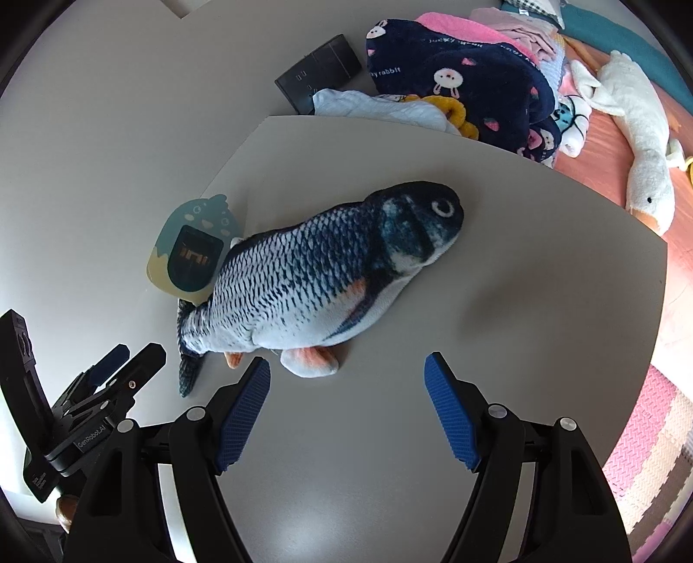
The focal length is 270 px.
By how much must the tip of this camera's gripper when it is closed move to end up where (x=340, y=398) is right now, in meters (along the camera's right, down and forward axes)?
(-0.006, 0.030, 0.027)

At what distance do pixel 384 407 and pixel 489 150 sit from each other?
20.4 cm

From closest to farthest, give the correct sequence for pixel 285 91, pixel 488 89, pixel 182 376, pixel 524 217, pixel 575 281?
pixel 575 281
pixel 524 217
pixel 182 376
pixel 488 89
pixel 285 91

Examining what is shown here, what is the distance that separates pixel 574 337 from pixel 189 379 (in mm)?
299

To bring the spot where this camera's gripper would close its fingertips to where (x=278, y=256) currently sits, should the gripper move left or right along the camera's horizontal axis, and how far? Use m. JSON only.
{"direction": "left", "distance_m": 0.039}

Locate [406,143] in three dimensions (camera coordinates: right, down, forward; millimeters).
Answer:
(51, -127, 201)

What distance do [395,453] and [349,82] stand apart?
53.1 cm

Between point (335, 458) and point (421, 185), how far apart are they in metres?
0.173

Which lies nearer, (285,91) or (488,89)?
(488,89)

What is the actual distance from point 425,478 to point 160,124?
0.434 meters

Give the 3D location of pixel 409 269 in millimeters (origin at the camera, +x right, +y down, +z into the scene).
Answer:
(32, -11, 131)

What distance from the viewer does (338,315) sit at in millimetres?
135

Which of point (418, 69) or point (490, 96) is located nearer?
point (490, 96)

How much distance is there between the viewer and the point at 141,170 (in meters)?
0.235

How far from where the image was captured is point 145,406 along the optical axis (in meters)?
0.236

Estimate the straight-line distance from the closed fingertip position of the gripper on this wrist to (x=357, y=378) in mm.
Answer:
33

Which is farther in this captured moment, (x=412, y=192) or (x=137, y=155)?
(x=137, y=155)

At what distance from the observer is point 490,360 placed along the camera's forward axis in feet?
0.426

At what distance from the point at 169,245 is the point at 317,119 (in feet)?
0.708

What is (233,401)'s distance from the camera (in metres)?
0.081

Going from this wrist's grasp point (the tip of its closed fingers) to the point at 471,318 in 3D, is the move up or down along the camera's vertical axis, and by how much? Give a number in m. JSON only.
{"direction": "up", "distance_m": 0.021}

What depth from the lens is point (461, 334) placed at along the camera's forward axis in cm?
14.1

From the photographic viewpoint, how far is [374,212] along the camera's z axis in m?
0.133

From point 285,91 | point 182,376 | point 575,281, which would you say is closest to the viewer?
point 575,281

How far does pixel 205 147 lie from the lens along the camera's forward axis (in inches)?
11.21

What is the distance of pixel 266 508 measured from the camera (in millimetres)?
147

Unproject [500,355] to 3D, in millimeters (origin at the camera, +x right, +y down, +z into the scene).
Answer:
(86, 36, 128)
